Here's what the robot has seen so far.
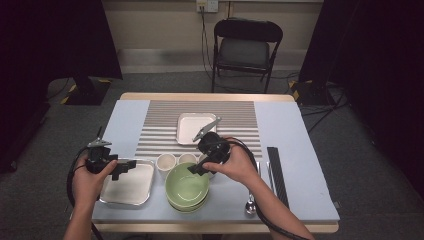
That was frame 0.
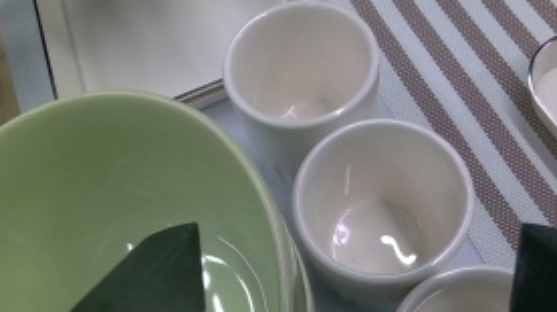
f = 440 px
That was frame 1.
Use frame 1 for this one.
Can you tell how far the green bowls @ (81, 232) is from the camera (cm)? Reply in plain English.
15.7 centimeters from the camera.

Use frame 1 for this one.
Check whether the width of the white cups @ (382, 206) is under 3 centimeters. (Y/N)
N.

